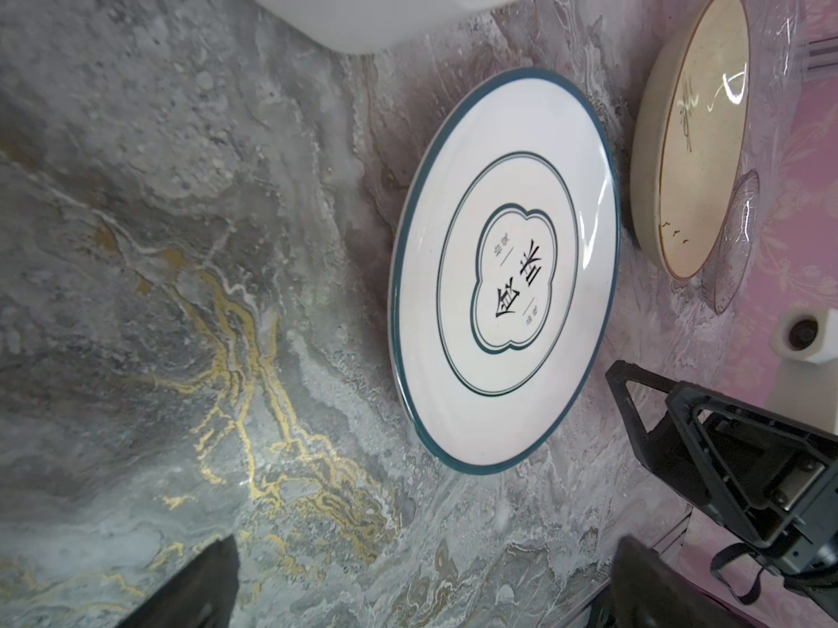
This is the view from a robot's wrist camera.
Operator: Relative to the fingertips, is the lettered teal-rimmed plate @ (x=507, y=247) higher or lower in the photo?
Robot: higher
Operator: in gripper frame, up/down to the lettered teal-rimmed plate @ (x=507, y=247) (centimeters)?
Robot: up by 3.8 cm
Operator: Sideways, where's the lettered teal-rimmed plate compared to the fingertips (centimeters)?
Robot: right by 4.2 cm
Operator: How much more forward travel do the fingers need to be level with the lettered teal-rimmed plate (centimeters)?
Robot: about 13.3 cm
